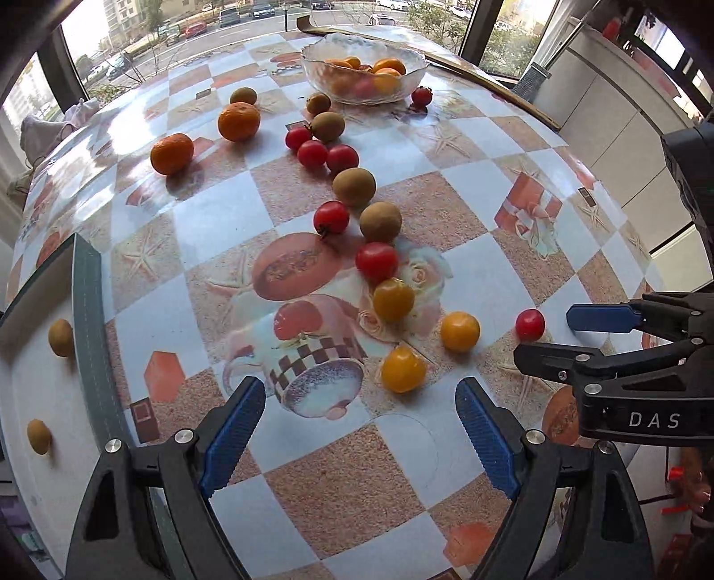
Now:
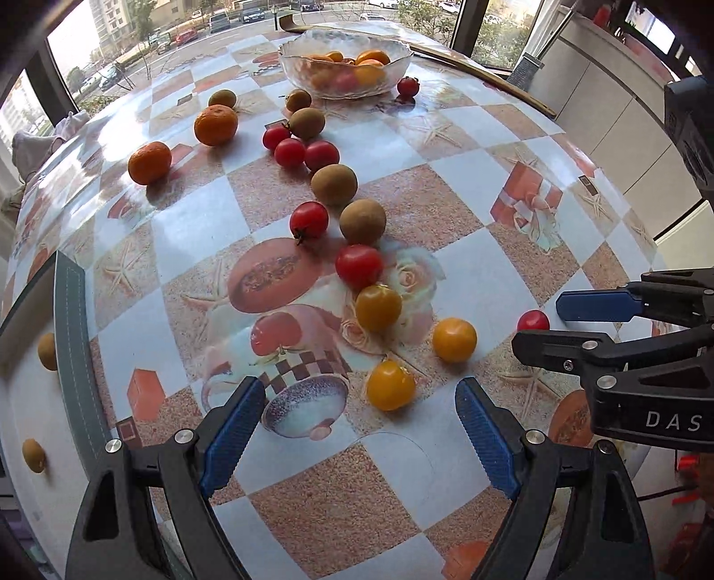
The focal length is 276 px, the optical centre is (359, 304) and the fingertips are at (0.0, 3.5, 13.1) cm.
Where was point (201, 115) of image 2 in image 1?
[226, 111]
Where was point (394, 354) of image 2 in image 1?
[405, 343]
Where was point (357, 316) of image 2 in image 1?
[374, 307]
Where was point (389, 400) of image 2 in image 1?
[401, 383]
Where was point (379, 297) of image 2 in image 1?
[396, 290]
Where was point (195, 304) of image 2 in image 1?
[219, 290]
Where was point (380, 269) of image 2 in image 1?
[396, 265]
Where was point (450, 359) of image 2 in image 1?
[455, 349]
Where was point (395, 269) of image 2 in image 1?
[407, 266]
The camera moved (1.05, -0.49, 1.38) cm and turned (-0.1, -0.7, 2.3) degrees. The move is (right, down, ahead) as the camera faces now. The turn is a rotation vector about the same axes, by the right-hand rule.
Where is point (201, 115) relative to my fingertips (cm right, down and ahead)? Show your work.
Same point in image 1: (226, 111)
Lens distortion: too large to triangulate
Depth by eye ~ 14.9 cm
Right of the camera ~ -12.2 cm
Down from the camera ~ -14.6 cm
From the fingertips = (right, down, depth) - fingertips = (-12.2, -14.6, 14.9) - (0.0, 3.5, 13.1) = (-12.2, -18.1, 1.8) cm
Between the fingers? no
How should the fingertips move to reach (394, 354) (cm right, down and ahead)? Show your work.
Same point in image 1: (405, 343)
Lens distortion: small
With the camera's turn undone = (405, 343) rotated by (0.1, 0.7, -2.3) degrees = (410, 341)
Disparity in x = 410 - 394 = 16 px
Pixels from centre = 410 - 359 = 51 px
Depth = (focal length * move right - pixels from centre * move ahead) / disparity = (276 * 1.05 - 51 * 1.38) / 16 = (289.8 - 70.38) / 16 = 219.42 / 16 = 13.7 cm
Right of the camera = (x - centre x) * depth / focal length = (394 - 359) * 13.7 / 276 = 1.7 cm
Down from the camera = (y - centre y) * depth / focal length = (354 - 304) * 13.7 / 276 = 2.5 cm
From the fingertips = (right, down, depth) - fingertips = (1.7, 2.5, 13.7) - (0.0, 3.5, 13.1) = (1.7, -1.0, 0.6) cm
Between the fingers? maybe
